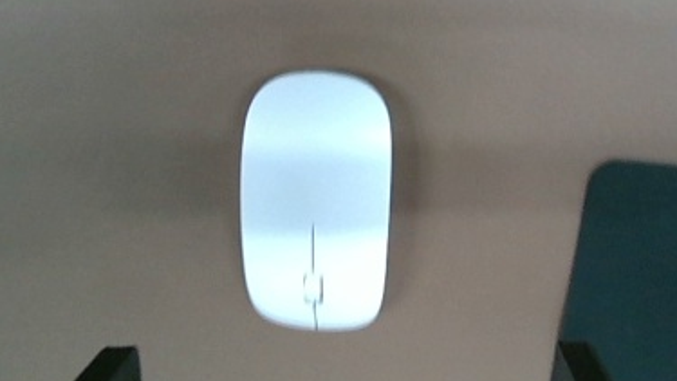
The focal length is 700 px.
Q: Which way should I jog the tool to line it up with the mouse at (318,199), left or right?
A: Left
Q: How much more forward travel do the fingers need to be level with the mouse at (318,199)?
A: Approx. 0.111 m
